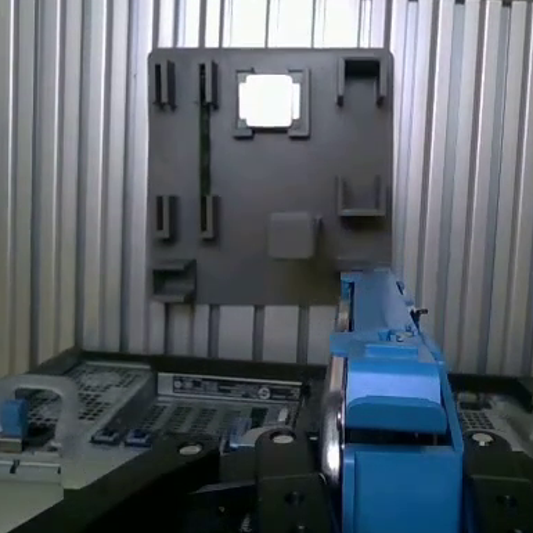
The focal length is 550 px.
Q: Looking at this image, is the disk placed to the right or the left of the computer case at (x=96, y=403)?
A: Right.
Q: Measured against the grey tray at (x=248, y=188), does the disk sit left or right in the frame?
A: Right.
Q: The silver chip is the target. Which way does the computer case at (x=96, y=403) have to move in the image to reach it, right or left?
A: Right.
